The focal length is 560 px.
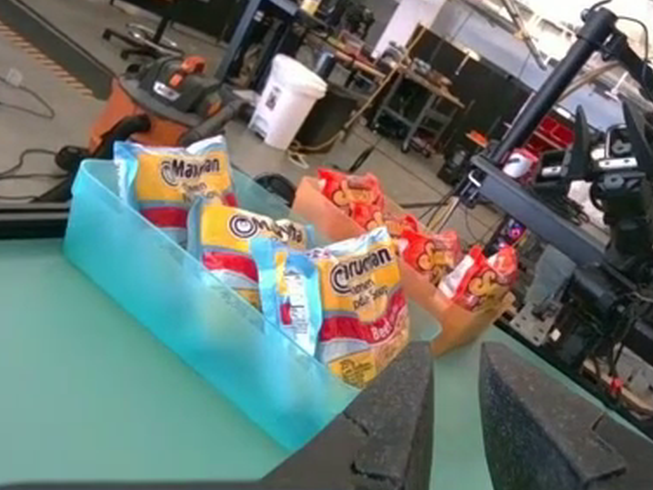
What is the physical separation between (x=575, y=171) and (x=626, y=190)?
0.185 ft

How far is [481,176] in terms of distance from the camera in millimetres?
1224

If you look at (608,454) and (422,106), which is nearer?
(608,454)

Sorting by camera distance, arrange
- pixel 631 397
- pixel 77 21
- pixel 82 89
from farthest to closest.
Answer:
pixel 77 21, pixel 82 89, pixel 631 397

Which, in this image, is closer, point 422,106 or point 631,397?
point 631,397

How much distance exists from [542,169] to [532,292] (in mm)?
230

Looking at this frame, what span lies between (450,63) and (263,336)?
4439 mm

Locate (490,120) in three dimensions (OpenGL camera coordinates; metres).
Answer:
(1.325, 1.003, -4.437)

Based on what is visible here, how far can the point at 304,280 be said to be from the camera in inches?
15.15

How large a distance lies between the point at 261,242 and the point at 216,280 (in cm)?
6.6

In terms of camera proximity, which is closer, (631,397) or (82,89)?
(631,397)

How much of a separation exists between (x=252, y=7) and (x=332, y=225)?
3.475 meters

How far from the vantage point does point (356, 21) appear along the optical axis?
14.716 feet

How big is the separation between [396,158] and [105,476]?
434.7 cm

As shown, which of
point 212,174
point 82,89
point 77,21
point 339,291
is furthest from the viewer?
point 77,21

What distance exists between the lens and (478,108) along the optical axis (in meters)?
4.437

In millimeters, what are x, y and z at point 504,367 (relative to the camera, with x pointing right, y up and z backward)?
(29, -20, -87)

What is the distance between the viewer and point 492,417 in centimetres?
8.9

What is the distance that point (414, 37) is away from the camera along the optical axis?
4.403 meters

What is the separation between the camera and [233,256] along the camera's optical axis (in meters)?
0.419

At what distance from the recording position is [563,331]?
2.345ft

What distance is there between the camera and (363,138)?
4653mm

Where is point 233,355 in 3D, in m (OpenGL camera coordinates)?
(-0.058, -0.071, -0.368)
